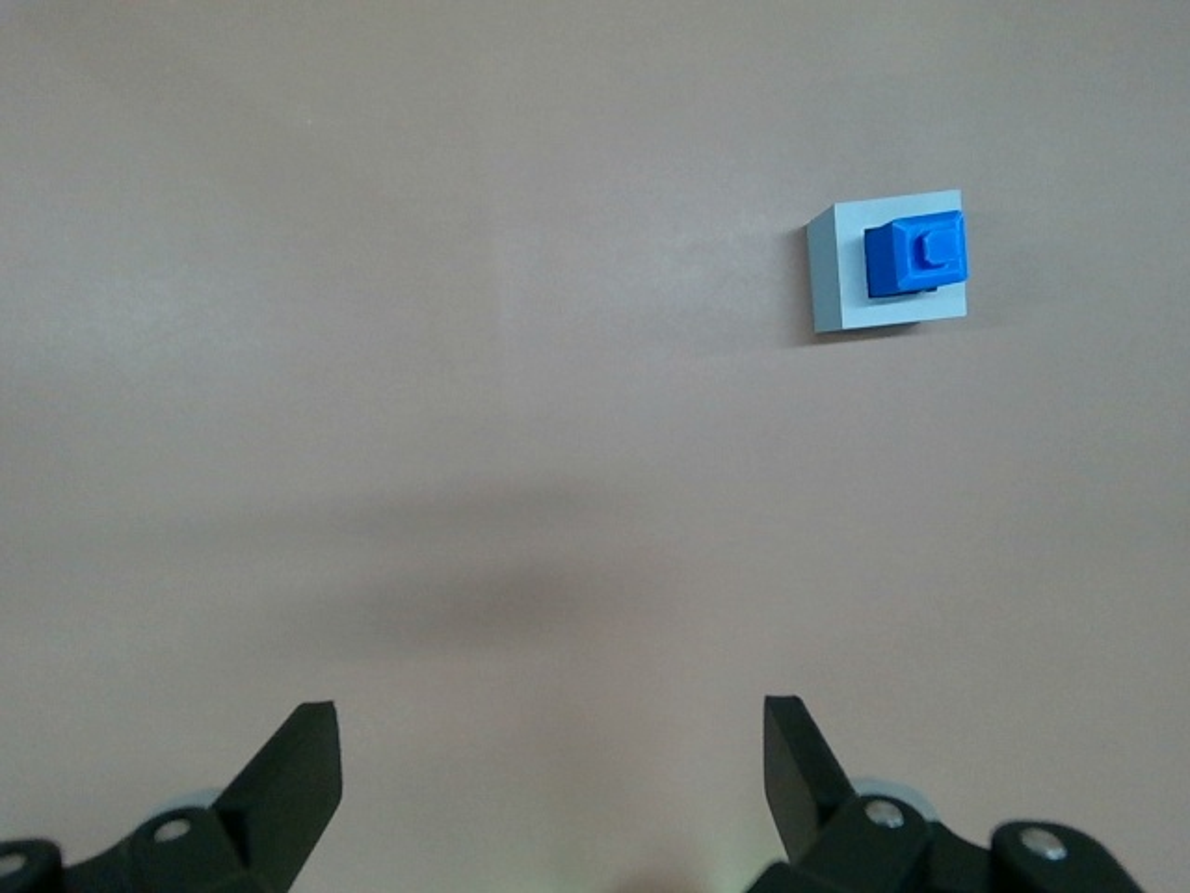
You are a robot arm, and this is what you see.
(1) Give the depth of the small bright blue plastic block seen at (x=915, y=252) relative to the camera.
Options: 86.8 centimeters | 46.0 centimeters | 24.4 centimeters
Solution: 46.0 centimeters
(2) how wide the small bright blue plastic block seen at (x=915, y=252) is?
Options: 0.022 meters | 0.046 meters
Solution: 0.046 meters
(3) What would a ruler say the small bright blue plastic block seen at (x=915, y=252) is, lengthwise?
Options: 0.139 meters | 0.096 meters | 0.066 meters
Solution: 0.066 meters
